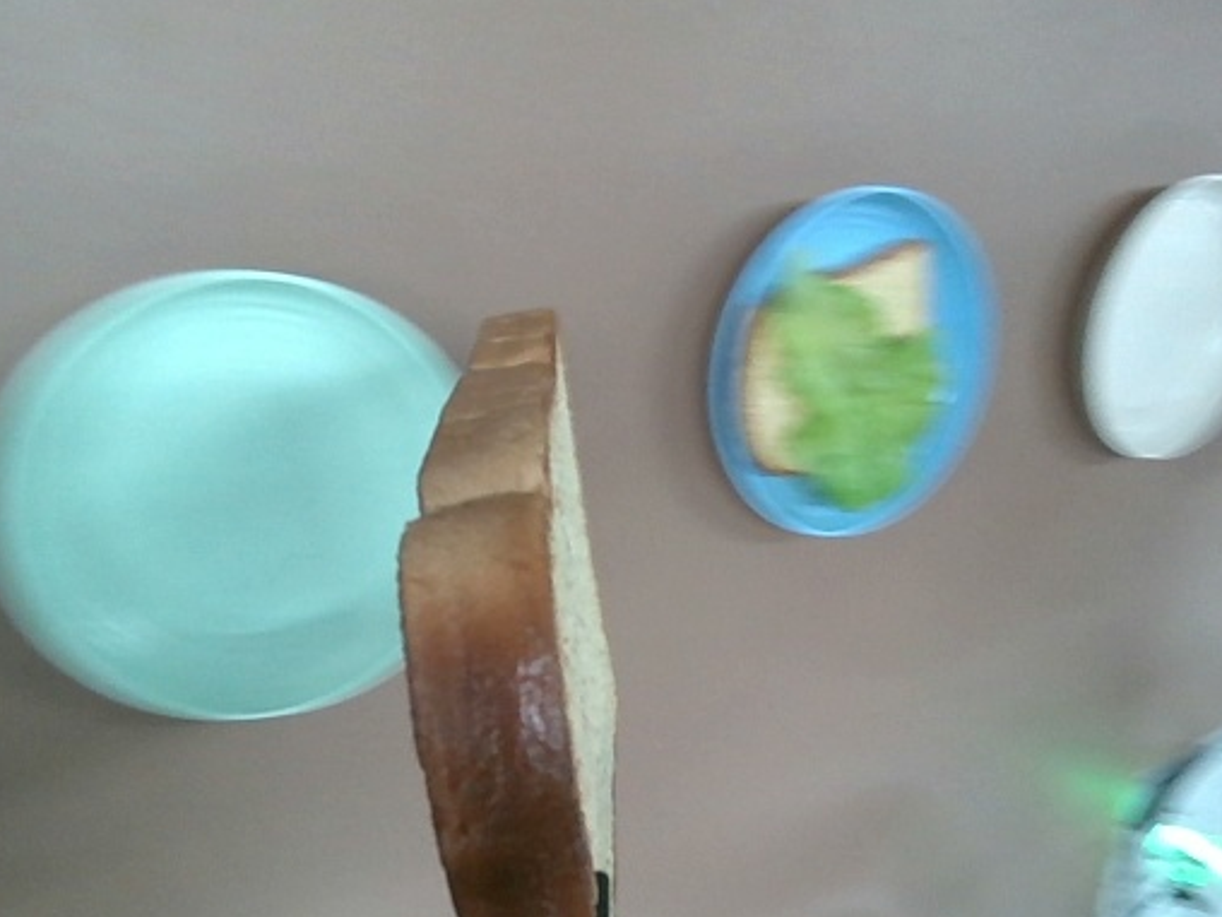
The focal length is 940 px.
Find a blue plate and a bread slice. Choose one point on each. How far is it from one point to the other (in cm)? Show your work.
Blue plate: pixel (840, 229), depth: about 49.8 cm
Bread slice: pixel (508, 670), depth: about 11.4 cm
Gap across the image: about 24.1 cm
Depth gap = 49.8 - 11.4 = 38.4 cm
Distance = sqrt(gap across the image^2 + depth gap^2) = sqrt(24.1^2 + 38.4^2) = 45.3 cm
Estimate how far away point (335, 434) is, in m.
0.42
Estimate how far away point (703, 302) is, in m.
0.50
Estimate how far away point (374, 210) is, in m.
0.41
